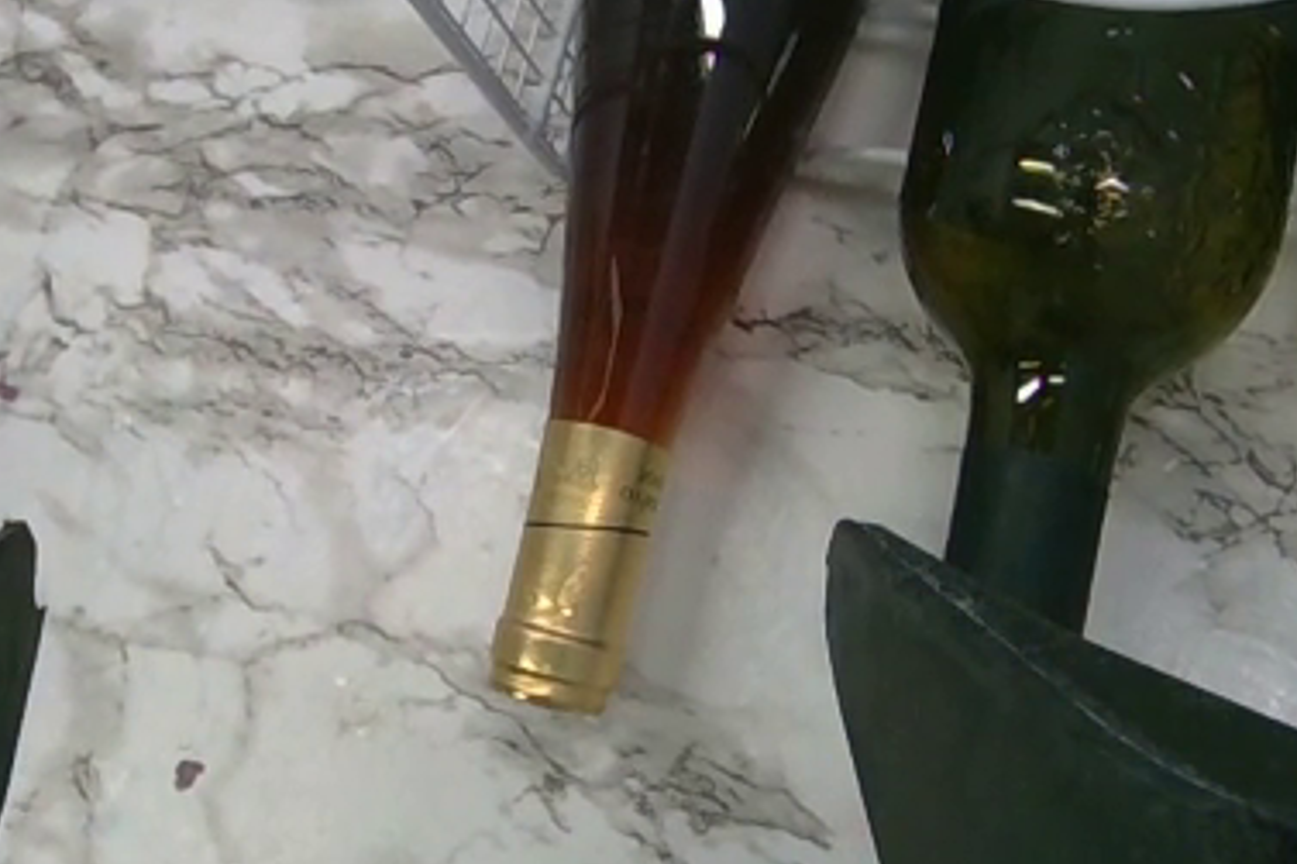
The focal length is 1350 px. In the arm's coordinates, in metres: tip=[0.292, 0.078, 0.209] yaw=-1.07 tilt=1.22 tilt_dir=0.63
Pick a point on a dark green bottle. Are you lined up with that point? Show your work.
Dark green bottle: pixel (1099, 184)
Spot straight below the gripper: (732, 714)
Error right in the picture ≈ 0.090 m
Error up in the picture ≈ 0.089 m
Picture right, in the arm's axes = (cos(yaw), sin(yaw)) = (cos(-1.07), sin(-1.07)) = (0.480, -0.877)
Picture up, in the arm's axes = (-sin(yaw), cos(yaw)) = (0.877, 0.480)
Move = error right * picture right + error up * picture up = 0.090 * (0.480, -0.877) + 0.089 * (0.877, 0.480) = (0.121, -0.036) m
New position = tip + move = (0.292, 0.078) + (0.121, -0.036) = (0.413, 0.042) m
Distance to move = sqrt(0.121^2 + (-0.036)^2) = 0.126 m
Lined up (within 0.02 m)? 0.126 >= 0.02, so no
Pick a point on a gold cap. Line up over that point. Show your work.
Gold cap: pixel (593, 504)
Spot straight below the gripper: (732, 714)
Error right in the picture ≈ -0.019 m
Error up in the picture ≈ 0.042 m
Picture right, in the arm's axes = (cos(yaw), sin(yaw)) = (cos(-1.07), sin(-1.07)) = (0.480, -0.877)
Picture up, in the arm's axes = (-sin(yaw), cos(yaw)) = (0.877, 0.480)
Move = error right * picture right + error up * picture up = -0.019 * (0.480, -0.877) + 0.042 * (0.877, 0.480) = (0.028, 0.037) m
New position = tip + move = (0.292, 0.078) + (0.028, 0.037) = (0.320, 0.115) m
Distance to move = sqrt(0.028^2 + 0.037^2) = 0.046 m
Lined up before the move (within 0.02 m)? 0.046 >= 0.02, so no
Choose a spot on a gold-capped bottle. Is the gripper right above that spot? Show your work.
Gold-capped bottle: pixel (710, 63)
Spot straight below the gripper: (732, 714)
Error right in the picture ≈ 0.017 m
Error up in the picture ≈ 0.135 m
Picture right, in the arm's axes = (cos(yaw), sin(yaw)) = (cos(-1.07), sin(-1.07)) = (0.480, -0.877)
Picture up, in the arm's axes = (-sin(yaw), cos(yaw)) = (0.877, 0.480)
Move = error right * picture right + error up * picture up = 0.017 * (0.480, -0.877) + 0.135 * (0.877, 0.480) = (0.127, 0.050) m
New position = tip + move = (0.292, 0.078) + (0.127, 0.050) = (0.419, 0.128) m
Distance to move = sqrt(0.127^2 + 0.050^2) = 0.136 m
Lined up (within 0.02 m)? 0.136 >= 0.02, so no
